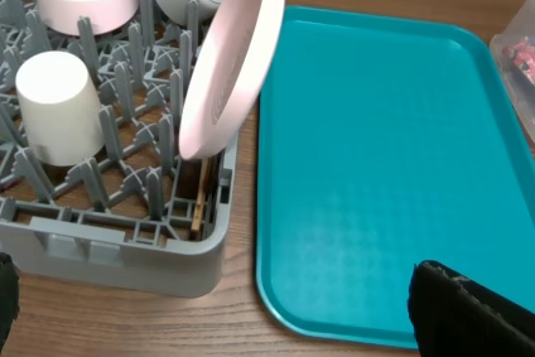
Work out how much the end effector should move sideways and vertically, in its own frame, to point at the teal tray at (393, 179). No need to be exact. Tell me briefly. It's 19 centimetres right and 17 centimetres down.
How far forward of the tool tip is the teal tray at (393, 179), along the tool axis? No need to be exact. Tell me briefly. The teal tray at (393, 179): 30 centimetres.
